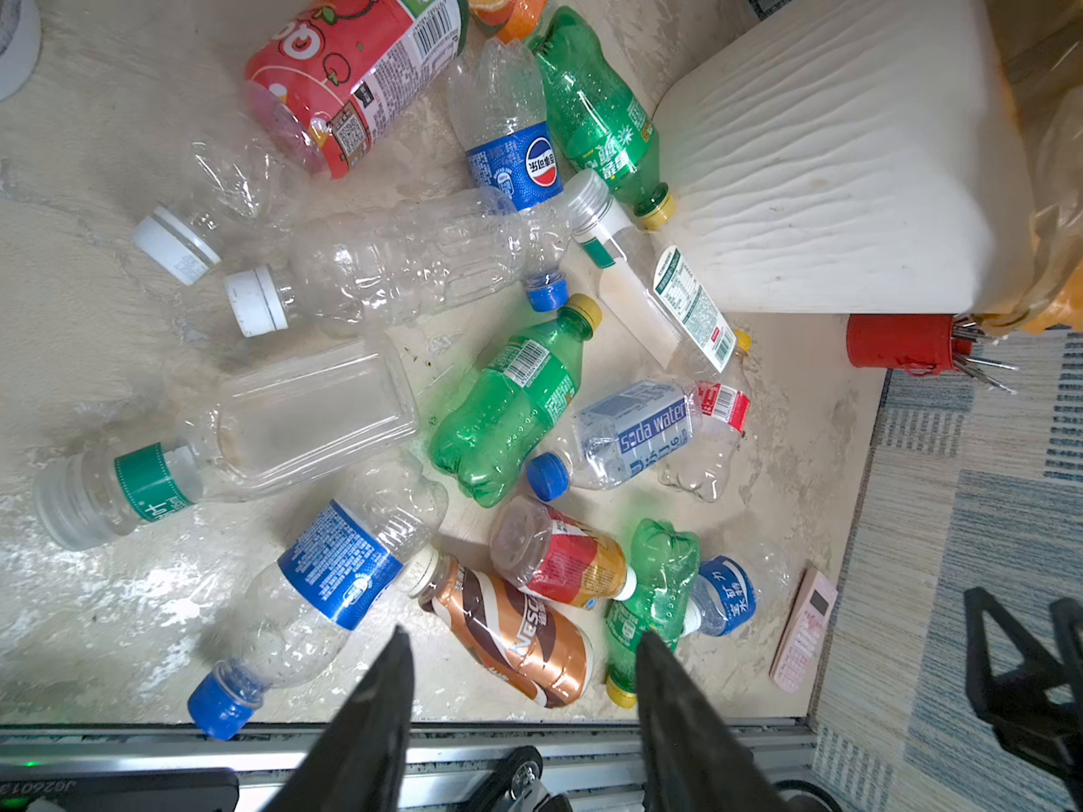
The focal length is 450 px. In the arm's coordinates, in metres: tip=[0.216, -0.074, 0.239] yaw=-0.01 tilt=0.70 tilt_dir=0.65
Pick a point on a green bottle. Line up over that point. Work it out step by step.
Green bottle: pixel (488, 435)
Going straight down, the gripper lands at: (314, 462)
Offset right in the picture ~ 0.094 m
Offset up in the picture ~ 0.015 m
Picture right, in the arm's axes = (cos(yaw), sin(yaw)) = (cos(-0.01), sin(-0.01)) = (1.000, -0.010)
Picture up, in the arm's axes = (-sin(yaw), cos(yaw)) = (0.010, 1.000)
Move = offset right * picture right + offset up * picture up = 0.094 * (1.000, -0.010) + 0.015 * (0.010, 1.000) = (0.094, 0.014) m
New position = tip + move = (0.216, -0.074) + (0.094, 0.014) = (0.310, -0.060) m
Distance to move = sqrt(0.094**2 + 0.014**2) = 0.095 m
Lined up before the move (within 0.02 m)? 0.095 >= 0.02, so no
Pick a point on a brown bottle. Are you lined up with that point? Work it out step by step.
Brown bottle: pixel (510, 630)
Going straight down, the gripper lands at: (314, 462)
Offset right in the picture ~ 0.110 m
Offset up in the picture ~ -0.111 m
Picture right, in the arm's axes = (cos(yaw), sin(yaw)) = (cos(-0.01), sin(-0.01)) = (1.000, -0.010)
Picture up, in the arm's axes = (-sin(yaw), cos(yaw)) = (0.010, 1.000)
Move = offset right * picture right + offset up * picture up = 0.110 * (1.000, -0.010) + (-0.111) * (0.010, 1.000) = (0.109, -0.112) m
New position = tip + move = (0.216, -0.074) + (0.109, -0.112) = (0.325, -0.186) m
Distance to move = sqrt(0.109**2 + (-0.112)**2) = 0.156 m
Lined up (within 0.02 m)? 0.156 >= 0.02, so no
